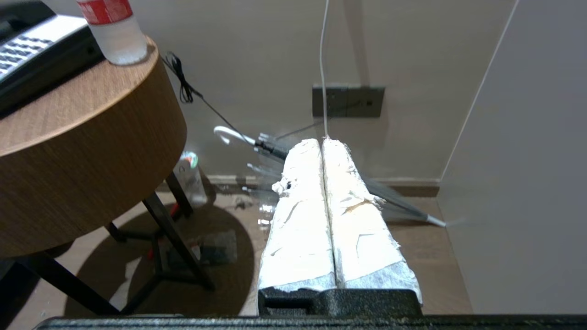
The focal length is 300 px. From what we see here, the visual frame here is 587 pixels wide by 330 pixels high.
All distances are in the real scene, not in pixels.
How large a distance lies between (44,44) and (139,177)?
227 millimetres

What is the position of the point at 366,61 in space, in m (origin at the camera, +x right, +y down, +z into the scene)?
(0.158, -0.240, 0.667)

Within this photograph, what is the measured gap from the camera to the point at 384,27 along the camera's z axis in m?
0.609

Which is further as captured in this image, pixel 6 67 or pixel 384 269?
pixel 6 67

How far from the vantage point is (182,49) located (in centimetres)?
67.1

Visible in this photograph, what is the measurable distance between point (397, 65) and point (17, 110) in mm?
682

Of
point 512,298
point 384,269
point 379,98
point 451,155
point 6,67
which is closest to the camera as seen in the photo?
point 384,269

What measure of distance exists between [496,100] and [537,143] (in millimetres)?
159

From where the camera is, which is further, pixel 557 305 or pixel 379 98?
pixel 379 98

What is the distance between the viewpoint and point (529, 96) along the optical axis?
0.527 m

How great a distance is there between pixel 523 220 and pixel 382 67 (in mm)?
420

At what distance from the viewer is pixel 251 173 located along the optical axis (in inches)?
38.55

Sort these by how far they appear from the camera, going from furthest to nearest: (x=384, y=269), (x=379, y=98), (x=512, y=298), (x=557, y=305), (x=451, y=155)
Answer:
(x=451, y=155) → (x=379, y=98) → (x=512, y=298) → (x=557, y=305) → (x=384, y=269)

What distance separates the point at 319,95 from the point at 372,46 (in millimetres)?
167

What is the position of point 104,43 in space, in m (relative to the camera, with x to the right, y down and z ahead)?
(-0.289, -0.186, 0.434)

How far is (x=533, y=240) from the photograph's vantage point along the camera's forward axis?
52.2cm

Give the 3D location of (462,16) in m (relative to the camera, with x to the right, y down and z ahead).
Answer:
(0.333, -0.304, 0.586)

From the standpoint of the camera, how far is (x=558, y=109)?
46.1 centimetres

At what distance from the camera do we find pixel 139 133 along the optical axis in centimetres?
41.5

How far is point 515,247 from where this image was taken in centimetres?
57.1

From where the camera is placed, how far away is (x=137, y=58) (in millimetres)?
459

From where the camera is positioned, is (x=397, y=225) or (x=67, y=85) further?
(x=397, y=225)

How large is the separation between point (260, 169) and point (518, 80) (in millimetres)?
609
